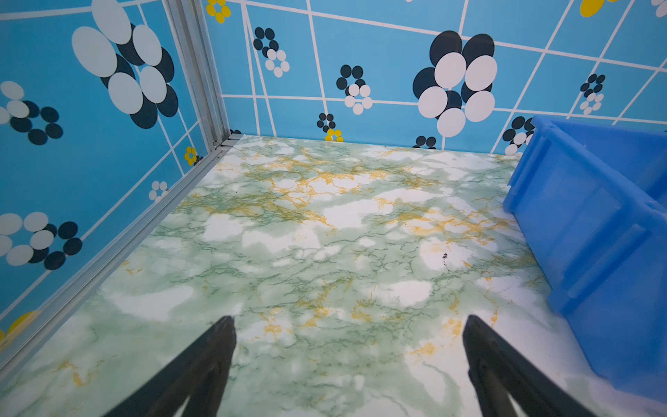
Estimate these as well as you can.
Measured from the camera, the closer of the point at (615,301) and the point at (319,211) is the point at (615,301).
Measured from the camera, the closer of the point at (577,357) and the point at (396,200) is the point at (577,357).
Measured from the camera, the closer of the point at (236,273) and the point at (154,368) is the point at (154,368).
